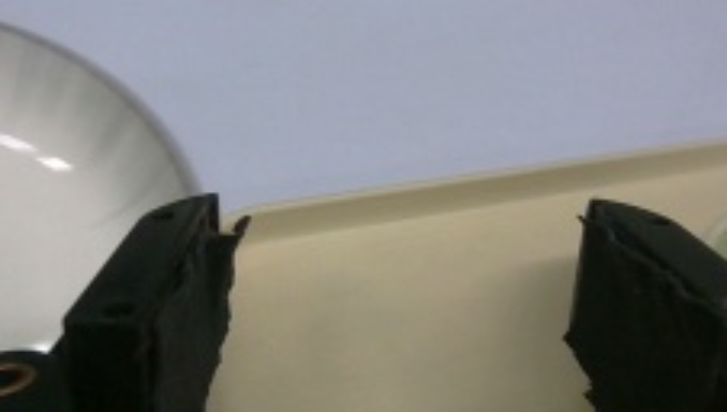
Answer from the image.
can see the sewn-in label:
False
the point at (484,346) depth from viewpoint:
222 mm
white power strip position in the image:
Not visible
depth of the tray at pixel (413,374):
209 mm
